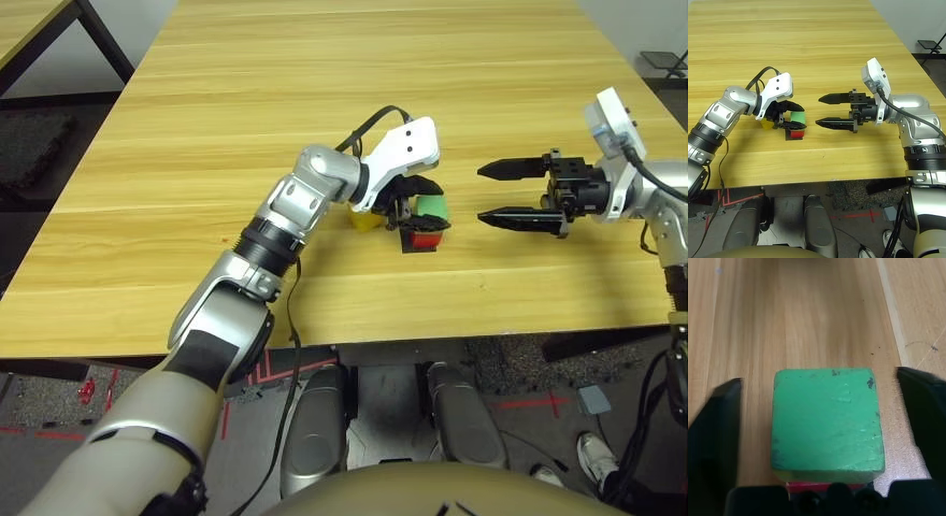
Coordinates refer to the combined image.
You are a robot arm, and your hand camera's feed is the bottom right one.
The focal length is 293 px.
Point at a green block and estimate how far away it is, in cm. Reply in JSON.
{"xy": [827, 420], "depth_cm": 11.6}
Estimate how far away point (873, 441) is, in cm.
11.1
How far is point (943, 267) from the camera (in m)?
0.24
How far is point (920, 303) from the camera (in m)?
0.23
